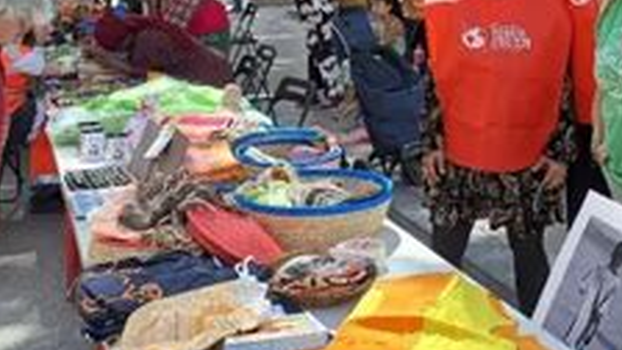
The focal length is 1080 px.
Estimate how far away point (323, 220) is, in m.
2.607
